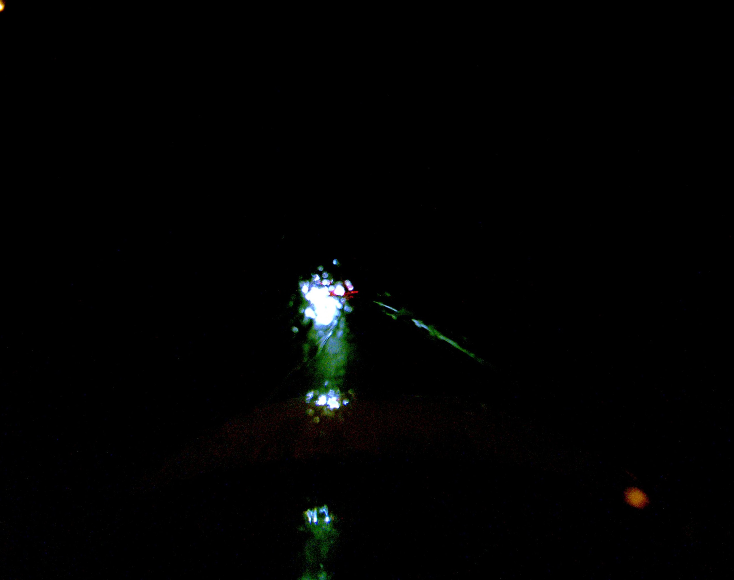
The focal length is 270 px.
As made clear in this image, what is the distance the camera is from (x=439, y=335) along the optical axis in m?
8.99

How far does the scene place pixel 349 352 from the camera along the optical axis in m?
7.17

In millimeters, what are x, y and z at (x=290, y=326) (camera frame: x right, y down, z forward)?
(-3590, 1668, 12142)

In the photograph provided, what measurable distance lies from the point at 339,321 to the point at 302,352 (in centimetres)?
710

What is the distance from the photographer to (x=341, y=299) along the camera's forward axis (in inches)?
1957

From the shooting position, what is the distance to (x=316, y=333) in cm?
1021

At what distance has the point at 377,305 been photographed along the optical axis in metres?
27.9

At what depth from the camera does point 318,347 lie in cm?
771

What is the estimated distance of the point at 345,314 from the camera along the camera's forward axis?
17830 millimetres

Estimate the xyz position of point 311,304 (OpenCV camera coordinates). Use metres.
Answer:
(-7.18, 1.84, 32.72)

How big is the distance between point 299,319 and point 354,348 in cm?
844

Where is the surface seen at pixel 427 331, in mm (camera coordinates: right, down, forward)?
(2075, 1579, 10256)

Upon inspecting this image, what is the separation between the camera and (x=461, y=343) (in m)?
7.34

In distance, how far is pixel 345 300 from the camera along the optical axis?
4966 cm
